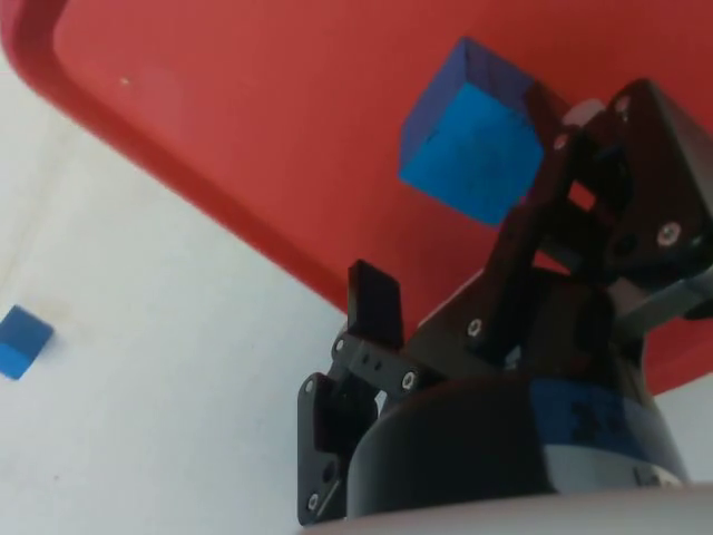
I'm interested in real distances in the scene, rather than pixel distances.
dist pixel (369,200) to pixel (61,502): 15.7 in
pixel (61,502) depth from viewpoint: 22.2 in
pixel (369,200) vs pixel (244,309) closest: pixel (369,200)
pixel (168,430) depth estimate: 19.4 in
pixel (457,261)/pixel (555,86) farther from lens: pixel (457,261)
pixel (250,320) depth from viewpoint: 16.4 in
distance from pixel (250,320) to pixel (555,86): 8.7 in
